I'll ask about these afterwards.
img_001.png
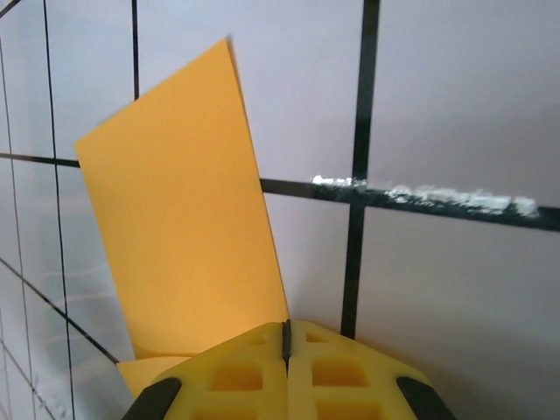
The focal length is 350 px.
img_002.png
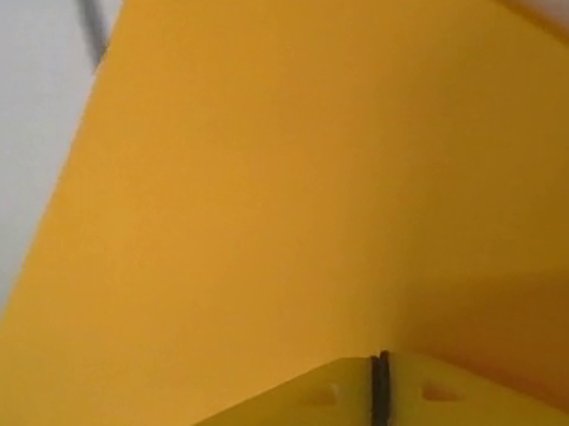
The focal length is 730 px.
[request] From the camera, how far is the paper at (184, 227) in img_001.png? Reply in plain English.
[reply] 124 millimetres or so.
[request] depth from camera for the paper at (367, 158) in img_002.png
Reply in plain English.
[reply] Roughly 98 millimetres from the viewpoint.
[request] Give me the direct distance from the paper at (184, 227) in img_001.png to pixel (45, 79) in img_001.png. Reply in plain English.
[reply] Straight line: 153 millimetres.
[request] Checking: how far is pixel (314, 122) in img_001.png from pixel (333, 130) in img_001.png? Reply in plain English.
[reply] About 6 millimetres, straight-line.
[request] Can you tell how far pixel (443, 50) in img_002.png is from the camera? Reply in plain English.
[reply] 88 millimetres or so.
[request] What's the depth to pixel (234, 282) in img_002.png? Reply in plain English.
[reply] Roughly 120 millimetres from the viewpoint.
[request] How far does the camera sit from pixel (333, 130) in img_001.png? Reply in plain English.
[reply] I'd estimate 81 millimetres.
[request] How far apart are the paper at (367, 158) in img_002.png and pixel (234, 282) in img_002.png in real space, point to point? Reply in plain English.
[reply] About 34 millimetres, straight-line.
